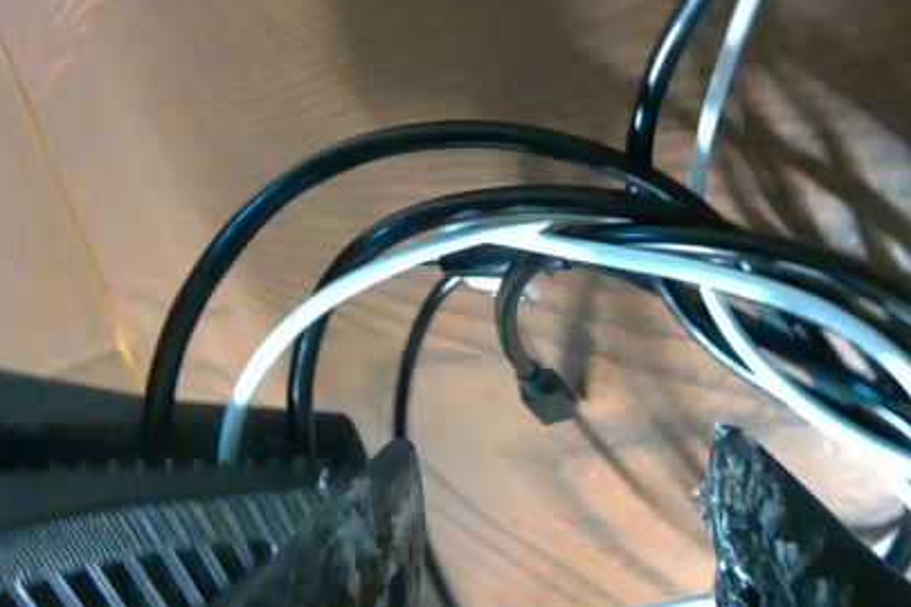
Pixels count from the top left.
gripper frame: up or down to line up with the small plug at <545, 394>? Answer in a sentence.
In the end effector's frame, pointing straight at the small plug at <545, 394> requires the gripper to move down.

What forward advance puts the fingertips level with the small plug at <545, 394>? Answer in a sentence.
Counting only the direction the gripper points, the small plug at <545, 394> is ahead of the jaw tips by 9.0cm.

